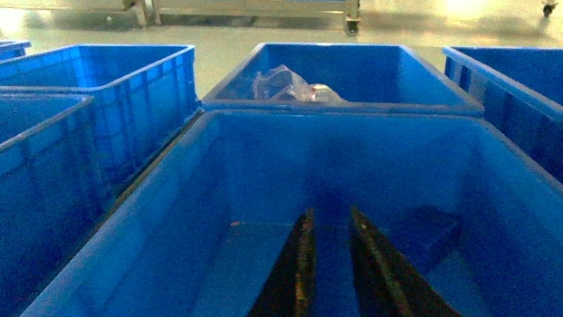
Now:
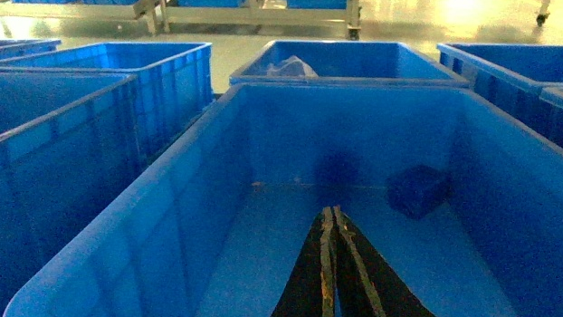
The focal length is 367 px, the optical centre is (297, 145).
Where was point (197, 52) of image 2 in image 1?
[177, 58]
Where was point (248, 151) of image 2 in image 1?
[224, 189]
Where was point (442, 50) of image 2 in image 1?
[448, 54]
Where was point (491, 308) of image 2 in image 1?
out of view
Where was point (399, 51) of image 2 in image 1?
[401, 56]
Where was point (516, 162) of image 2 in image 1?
[553, 236]
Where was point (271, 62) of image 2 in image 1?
[258, 71]
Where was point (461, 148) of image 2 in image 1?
[475, 192]
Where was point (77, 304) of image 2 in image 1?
out of view
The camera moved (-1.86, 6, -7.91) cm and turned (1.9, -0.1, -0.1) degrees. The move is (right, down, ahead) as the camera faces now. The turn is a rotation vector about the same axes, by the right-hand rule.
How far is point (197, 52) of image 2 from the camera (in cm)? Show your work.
Match in image 1: (177, 58)
Lens distortion: small
With the camera's turn undone = (177, 58) rotated by (-1.9, 0.1, 0.1) degrees = (179, 71)
Shift in y = 71 - 52 = 19 px
Pixels from centre = 71 - 145 = -74 px
Depth = (focal length * move down - pixels from centre * move ahead) / shift = (367 * 6 - (-74) * (-7.91)) / 19 = (2202 - 585.34) / 19 = 1616.66 / 19 = 85.1 cm
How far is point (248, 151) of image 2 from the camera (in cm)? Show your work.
Match in image 1: (224, 189)
Lens distortion: small
With the camera's turn undone = (224, 189) rotated by (-1.9, 0.1, 0.1) degrees = (224, 201)
Shift in y = 201 - 151 = 50 px
Pixels from centre = 201 - 145 = 56 px
Depth = (focal length * move down - pixels from centre * move ahead) / shift = (367 * 6 - 56 * (-7.91)) / 50 = (2202 - (-442.96)) / 50 = 2644.96 / 50 = 52.9 cm
